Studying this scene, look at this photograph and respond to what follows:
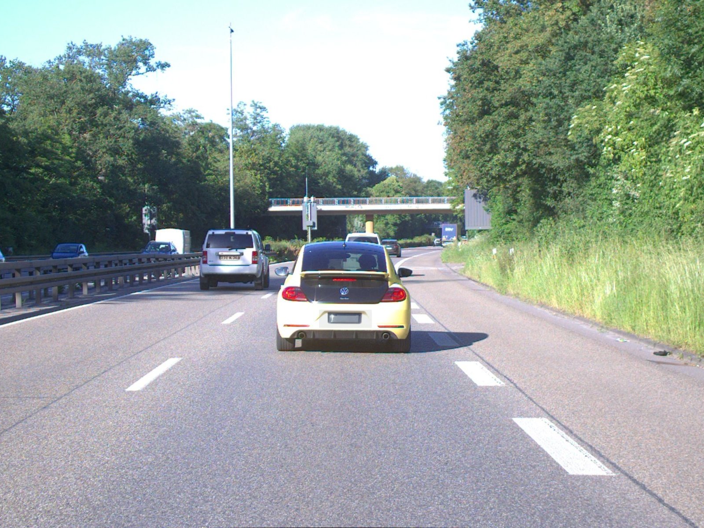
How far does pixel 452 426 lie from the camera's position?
1235 centimetres

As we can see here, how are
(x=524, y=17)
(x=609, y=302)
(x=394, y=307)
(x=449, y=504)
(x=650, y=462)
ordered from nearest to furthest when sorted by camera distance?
(x=449, y=504), (x=650, y=462), (x=394, y=307), (x=609, y=302), (x=524, y=17)

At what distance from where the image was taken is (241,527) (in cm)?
796

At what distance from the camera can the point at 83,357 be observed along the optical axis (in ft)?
60.2

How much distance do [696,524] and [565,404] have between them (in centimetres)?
582

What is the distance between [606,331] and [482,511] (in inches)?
660

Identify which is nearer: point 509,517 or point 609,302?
point 509,517

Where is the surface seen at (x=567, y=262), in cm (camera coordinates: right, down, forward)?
(485, -4, 3403)

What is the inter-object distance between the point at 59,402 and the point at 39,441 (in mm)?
2545

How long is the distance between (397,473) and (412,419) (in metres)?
2.99

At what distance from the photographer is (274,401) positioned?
14.0 meters

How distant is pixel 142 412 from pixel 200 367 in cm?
428

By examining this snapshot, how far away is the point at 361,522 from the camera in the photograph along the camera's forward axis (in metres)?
8.20

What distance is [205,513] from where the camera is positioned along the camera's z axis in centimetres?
832

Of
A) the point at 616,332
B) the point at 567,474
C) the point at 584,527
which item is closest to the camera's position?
the point at 584,527

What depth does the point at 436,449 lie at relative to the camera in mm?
10946

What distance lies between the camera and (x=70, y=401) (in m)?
13.7

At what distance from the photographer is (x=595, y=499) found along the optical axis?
29.5 feet

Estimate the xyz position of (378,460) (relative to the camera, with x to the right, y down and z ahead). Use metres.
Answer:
(0.18, 1.33, 10.30)

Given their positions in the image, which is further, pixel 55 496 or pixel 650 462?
pixel 650 462

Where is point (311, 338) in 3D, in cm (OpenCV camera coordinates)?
(-51, 93, 1905)

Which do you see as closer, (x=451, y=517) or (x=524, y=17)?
(x=451, y=517)

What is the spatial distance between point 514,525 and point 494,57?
5140 centimetres
